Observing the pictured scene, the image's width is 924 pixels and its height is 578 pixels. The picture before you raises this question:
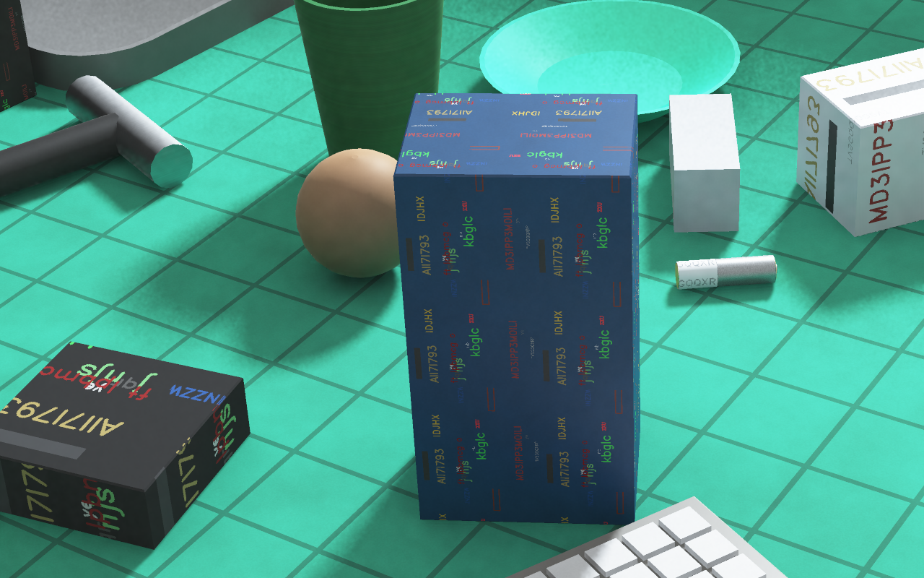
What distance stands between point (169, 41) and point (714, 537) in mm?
577

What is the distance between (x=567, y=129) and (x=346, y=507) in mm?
206

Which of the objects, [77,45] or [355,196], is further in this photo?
[77,45]

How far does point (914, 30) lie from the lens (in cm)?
133.2

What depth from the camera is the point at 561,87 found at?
128.4 cm

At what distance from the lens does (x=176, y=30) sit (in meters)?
1.33

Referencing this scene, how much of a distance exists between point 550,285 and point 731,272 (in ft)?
0.77

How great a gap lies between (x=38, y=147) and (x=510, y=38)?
295mm

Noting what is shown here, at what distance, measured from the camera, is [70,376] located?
100.1 cm

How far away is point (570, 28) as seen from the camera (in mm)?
1328

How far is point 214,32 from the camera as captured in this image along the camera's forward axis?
136.1 centimetres

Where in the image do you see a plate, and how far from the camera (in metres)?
[612,53], 1.319 metres

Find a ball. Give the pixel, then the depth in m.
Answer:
(351, 213), 1.080 m

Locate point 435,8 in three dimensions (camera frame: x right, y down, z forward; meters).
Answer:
(-0.014, -0.151, 1.158)

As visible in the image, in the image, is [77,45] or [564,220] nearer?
[564,220]

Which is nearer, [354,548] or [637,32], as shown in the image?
[354,548]

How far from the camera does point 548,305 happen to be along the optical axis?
2.894 feet

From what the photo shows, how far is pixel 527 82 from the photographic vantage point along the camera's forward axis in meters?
1.28

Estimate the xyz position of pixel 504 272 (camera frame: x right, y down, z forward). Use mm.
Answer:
(17, -7, 875)
